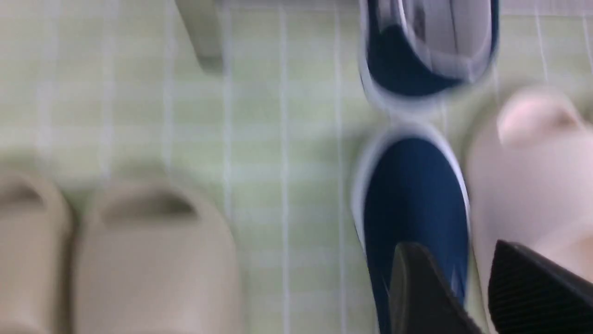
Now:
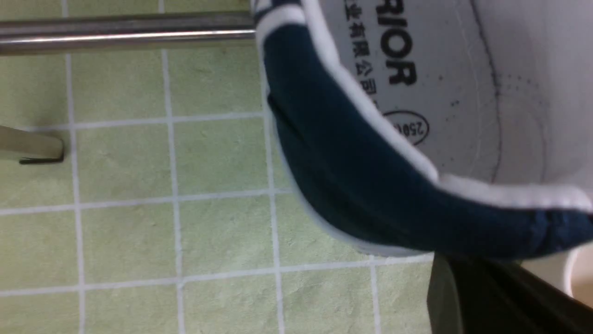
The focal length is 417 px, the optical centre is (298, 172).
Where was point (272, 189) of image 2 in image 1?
[325, 87]
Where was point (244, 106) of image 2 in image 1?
[310, 37]
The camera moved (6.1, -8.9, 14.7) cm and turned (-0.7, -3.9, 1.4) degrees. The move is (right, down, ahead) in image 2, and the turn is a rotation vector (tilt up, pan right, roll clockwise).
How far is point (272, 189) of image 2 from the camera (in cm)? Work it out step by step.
Same point in image 1: (325, 87)
Lens distortion: small
With the camera's turn undone = (325, 87) rotated by (0.7, 3.9, -1.4) degrees = (352, 80)
Disparity in y = 80 - 189 = -109 px
Pixels from centre = 80 - 172 = -92 px
Depth = (focal length * move down - pixels from centre * move ahead) / disparity = (417 * (-8.9) - (-92) * 14.7) / (-109) = (-3711.3 - (-1352.4)) / (-109) = -2358.9 / (-109) = 21.6 cm
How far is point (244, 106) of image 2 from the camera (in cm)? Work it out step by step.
Same point in image 1: (310, 37)
Lens distortion: small
With the camera's turn undone = (310, 37) rotated by (0.7, 3.9, -1.4) degrees = (335, 30)
Disparity in x = 335 - 244 = 91 px
Pixels from centre = 335 - 298 = 37 px
Depth = (focal length * move right - pixels from centre * move ahead) / disparity = (417 * 6.1 - 37 * 14.7) / 91 = (2543.7 - 543.9) / 91 = 1999.8 / 91 = 22.0 cm
